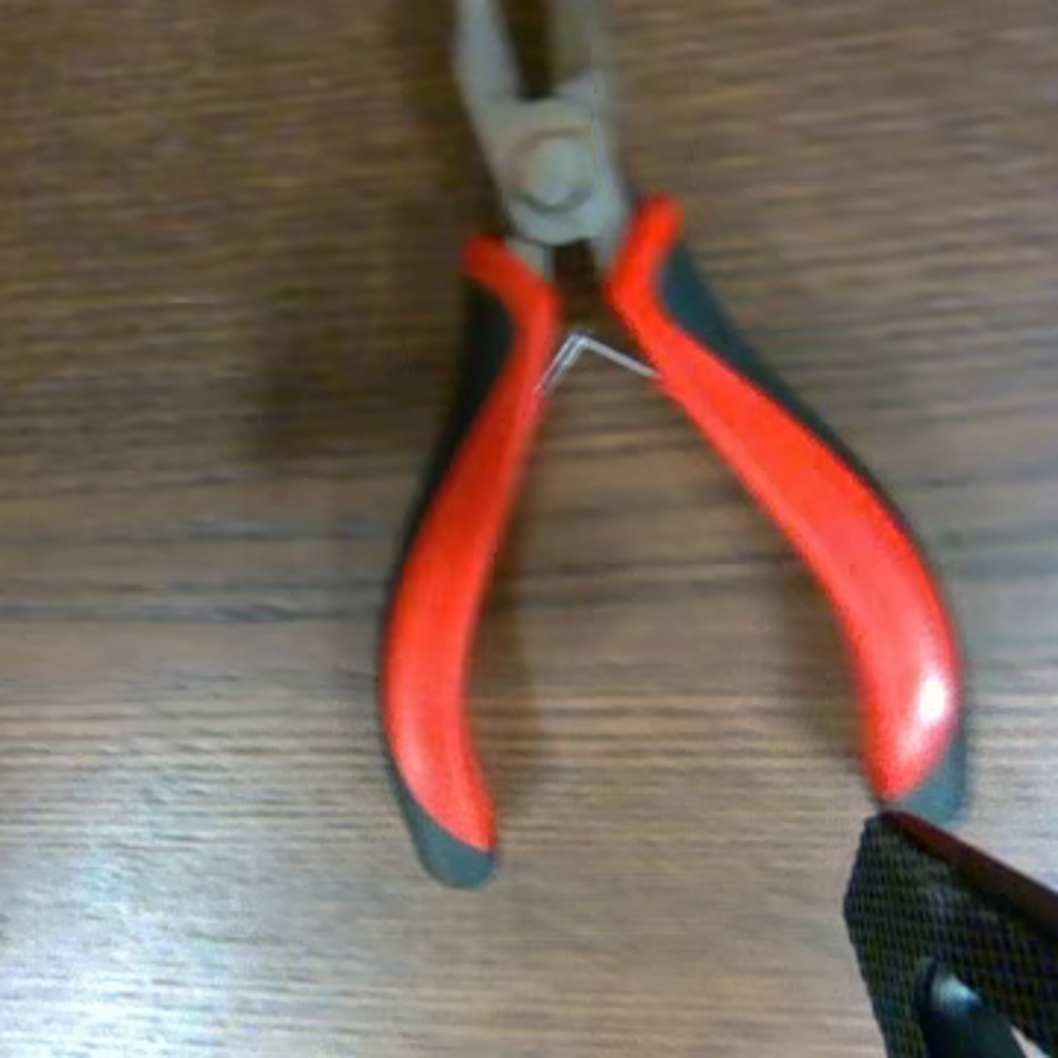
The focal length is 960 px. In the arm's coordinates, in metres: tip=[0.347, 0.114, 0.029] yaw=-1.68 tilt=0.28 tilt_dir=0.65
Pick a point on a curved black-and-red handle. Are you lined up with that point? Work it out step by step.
Curved black-and-red handle: pixel (477, 468)
Going straight down, the gripper lands at: (444, 739)
Gap right in the image ≈ 0.003 m
Gap up in the image ≈ 0.036 m
Image right, in the arm's axes = (cos(yaw), sin(yaw)) = (cos(-1.68), sin(-1.68)) = (-0.109, -0.994)
Image up, in the arm's axes = (-sin(yaw), cos(yaw)) = (0.994, -0.109)
Move = gap right × image right + gap up × image up = 0.003 × (-0.109, -0.994) + 0.036 × (0.994, -0.109) = (0.035, -0.007) m
New position = tip + move = (0.347, 0.114) + (0.035, -0.007) = (0.382, 0.107) m
Length of the move = √(0.035² + (-0.007)²) = 0.036 m
Lined up (within 0.02 m)? 0.036 ≥ 0.02, so no
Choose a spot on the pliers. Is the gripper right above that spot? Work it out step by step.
Pliers: pixel (551, 145)
Going straight down, the gripper lands at: (444, 739)
Gap right in the image ≈ 0.010 m
Gap up in the image ≈ 0.072 m
Image right, in the arm's axes = (cos(yaw), sin(yaw)) = (cos(-1.68), sin(-1.68)) = (-0.109, -0.994)
Image up, in the arm's axes = (-sin(yaw), cos(yaw)) = (0.994, -0.109)
Move = gap right × image right + gap up × image up = 0.010 × (-0.109, -0.994) + 0.072 × (0.994, -0.109) = (0.070, -0.018) m
New position = tip + move = (0.347, 0.114) + (0.070, -0.018) = (0.417, 0.096) m
Length of the move = √(0.070² + (-0.018)²) = 0.072 m
Lined up (within 0.02 m)? 0.072 ≥ 0.02, so no
